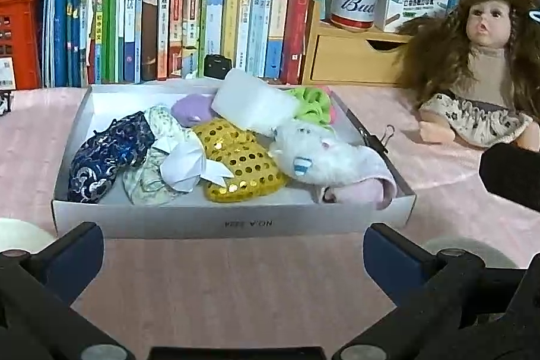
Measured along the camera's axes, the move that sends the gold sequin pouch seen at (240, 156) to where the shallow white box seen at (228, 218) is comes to 0.9 cm left, 4.4 cm down and 5.2 cm back.
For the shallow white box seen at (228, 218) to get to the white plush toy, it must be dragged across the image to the right.
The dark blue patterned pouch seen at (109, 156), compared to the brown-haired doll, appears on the left side in the image.
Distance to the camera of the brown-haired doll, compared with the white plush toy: farther.
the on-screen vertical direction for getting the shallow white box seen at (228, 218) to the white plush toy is up
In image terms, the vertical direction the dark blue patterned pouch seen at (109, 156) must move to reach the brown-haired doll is up.
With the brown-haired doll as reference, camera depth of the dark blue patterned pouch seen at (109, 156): closer.
